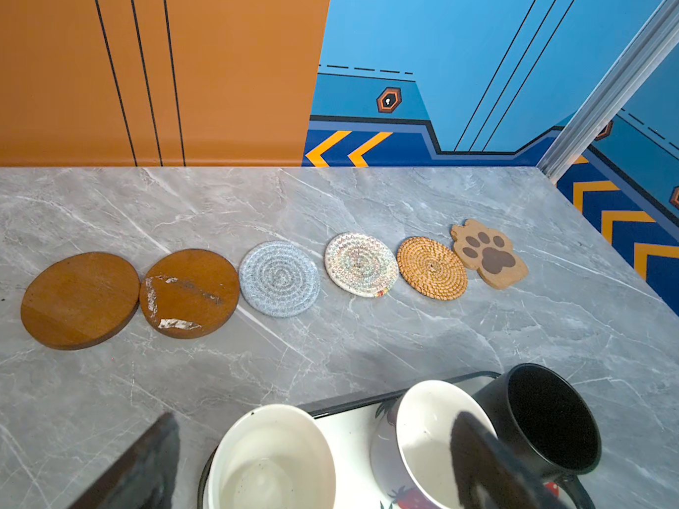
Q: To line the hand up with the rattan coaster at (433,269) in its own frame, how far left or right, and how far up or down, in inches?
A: right: 6.9, then down: 6.5
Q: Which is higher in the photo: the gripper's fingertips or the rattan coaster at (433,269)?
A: the rattan coaster at (433,269)
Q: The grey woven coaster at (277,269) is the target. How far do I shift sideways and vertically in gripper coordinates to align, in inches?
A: left: 1.9, then down: 5.4
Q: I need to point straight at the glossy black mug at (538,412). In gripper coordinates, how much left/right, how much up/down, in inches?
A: right: 8.7, then down: 7.8
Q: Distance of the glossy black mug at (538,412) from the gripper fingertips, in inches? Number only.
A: 13.2
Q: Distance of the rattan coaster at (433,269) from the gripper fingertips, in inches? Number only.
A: 17.0
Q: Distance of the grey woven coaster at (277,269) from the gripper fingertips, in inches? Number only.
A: 13.6
